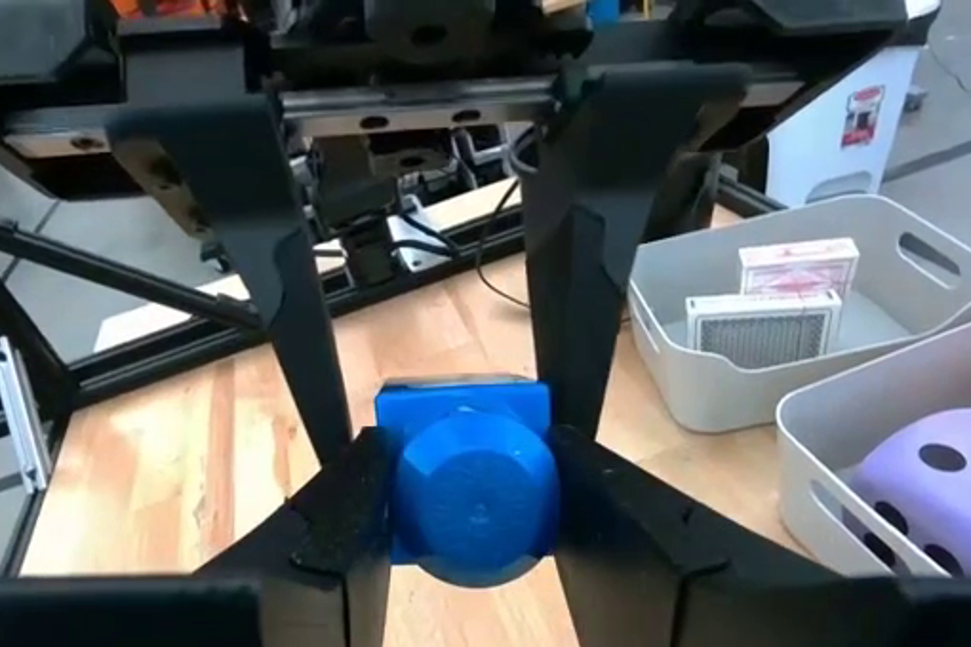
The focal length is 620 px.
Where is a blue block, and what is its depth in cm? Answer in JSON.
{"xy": [476, 484], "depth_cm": 9.1}
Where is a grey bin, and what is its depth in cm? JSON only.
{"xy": [926, 286], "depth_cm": 41.3}
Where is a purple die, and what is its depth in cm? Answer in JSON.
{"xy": [933, 476], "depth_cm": 27.0}
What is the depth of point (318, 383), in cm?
11.7
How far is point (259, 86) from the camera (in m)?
0.12
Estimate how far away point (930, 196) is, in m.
1.96
